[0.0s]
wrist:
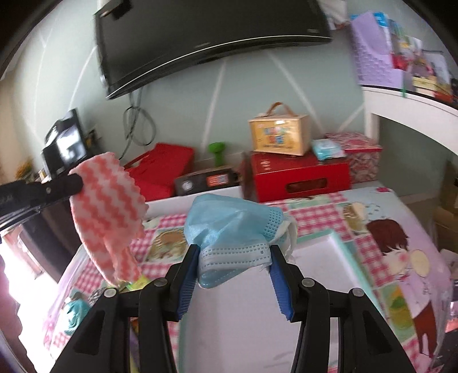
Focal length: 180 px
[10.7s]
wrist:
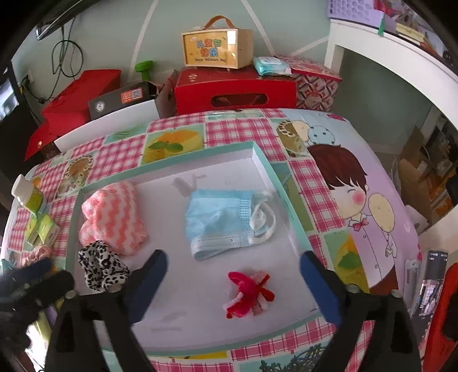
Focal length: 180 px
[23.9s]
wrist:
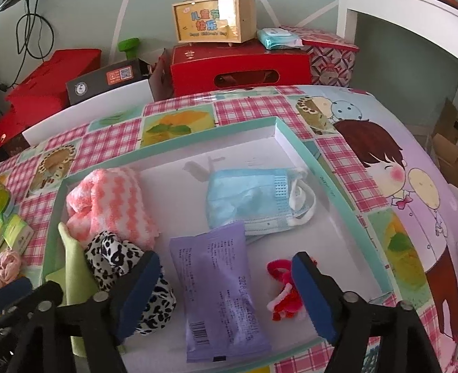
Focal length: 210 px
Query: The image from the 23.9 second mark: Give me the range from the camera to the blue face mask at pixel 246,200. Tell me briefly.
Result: The blue face mask at pixel 246,200 sits about 177mm away.
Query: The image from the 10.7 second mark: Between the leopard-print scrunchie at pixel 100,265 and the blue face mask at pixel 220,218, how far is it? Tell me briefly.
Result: Straight line: 136mm.
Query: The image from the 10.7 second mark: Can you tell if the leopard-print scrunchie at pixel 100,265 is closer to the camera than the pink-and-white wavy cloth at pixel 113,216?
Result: Yes.
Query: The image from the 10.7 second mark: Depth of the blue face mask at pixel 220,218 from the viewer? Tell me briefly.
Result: That's 177mm.
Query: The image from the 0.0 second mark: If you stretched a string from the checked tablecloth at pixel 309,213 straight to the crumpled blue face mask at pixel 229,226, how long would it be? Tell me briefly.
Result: roughly 336mm
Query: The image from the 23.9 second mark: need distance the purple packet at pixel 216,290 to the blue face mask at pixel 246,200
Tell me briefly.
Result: approx 77mm
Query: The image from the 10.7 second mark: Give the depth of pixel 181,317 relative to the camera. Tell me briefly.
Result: Around 145mm.
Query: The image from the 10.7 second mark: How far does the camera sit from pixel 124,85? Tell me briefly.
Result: It's about 496mm away.
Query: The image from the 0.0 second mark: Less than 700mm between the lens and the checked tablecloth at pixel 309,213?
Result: Yes.
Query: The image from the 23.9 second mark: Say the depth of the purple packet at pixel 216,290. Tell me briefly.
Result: I'd estimate 138mm.
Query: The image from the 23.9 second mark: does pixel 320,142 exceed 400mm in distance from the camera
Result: No.
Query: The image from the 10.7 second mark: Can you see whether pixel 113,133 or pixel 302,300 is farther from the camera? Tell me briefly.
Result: Pixel 113,133, by depth.
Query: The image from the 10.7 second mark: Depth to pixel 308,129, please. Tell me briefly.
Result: The depth is 303mm.
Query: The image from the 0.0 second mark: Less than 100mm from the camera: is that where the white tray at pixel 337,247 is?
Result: No.
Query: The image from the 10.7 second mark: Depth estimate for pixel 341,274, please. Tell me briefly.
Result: 161mm or so.
